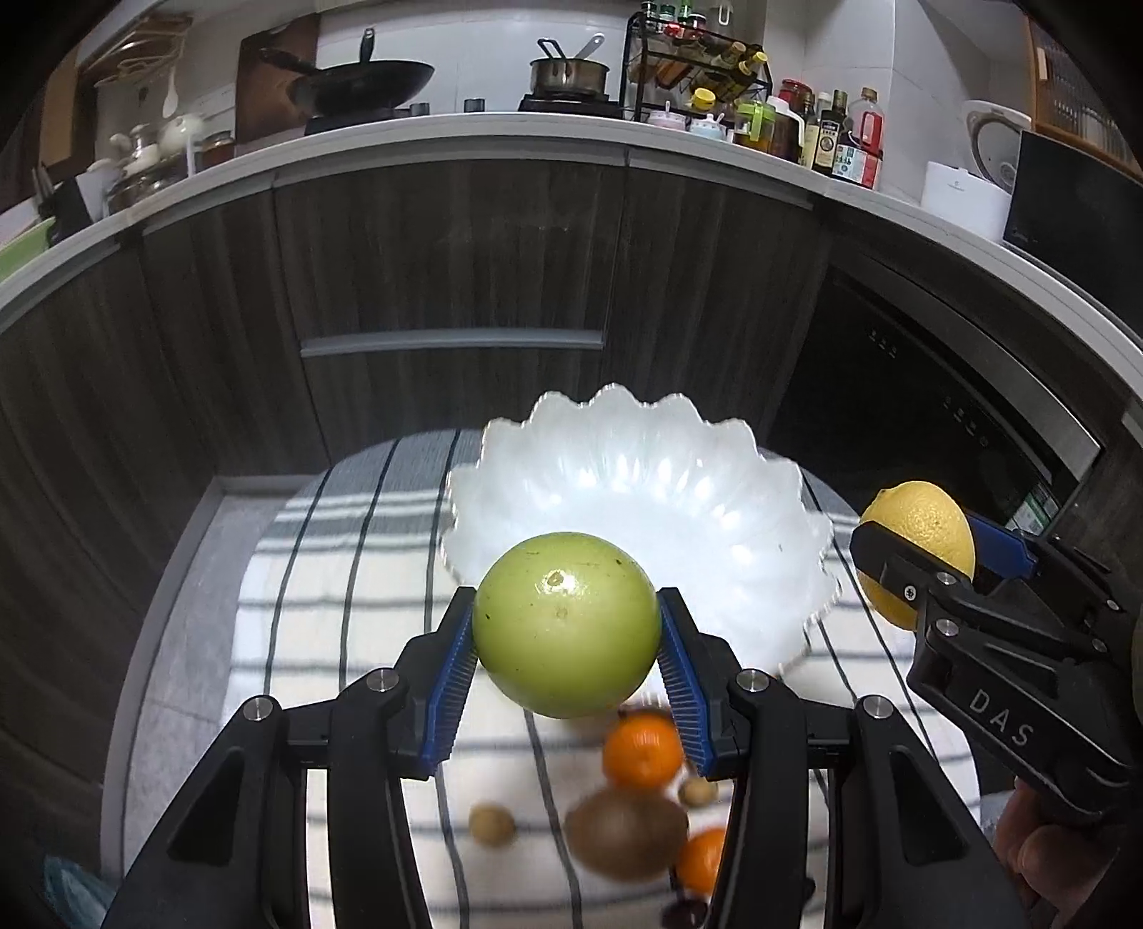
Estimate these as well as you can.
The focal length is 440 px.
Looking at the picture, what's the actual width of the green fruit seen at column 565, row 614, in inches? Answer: ~1.7 in
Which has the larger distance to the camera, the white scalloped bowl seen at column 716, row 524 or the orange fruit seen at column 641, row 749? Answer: The white scalloped bowl
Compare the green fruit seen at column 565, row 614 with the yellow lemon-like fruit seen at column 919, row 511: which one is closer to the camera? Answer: The green fruit
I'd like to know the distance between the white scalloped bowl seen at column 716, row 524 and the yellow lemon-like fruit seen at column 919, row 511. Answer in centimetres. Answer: ~24.7 cm
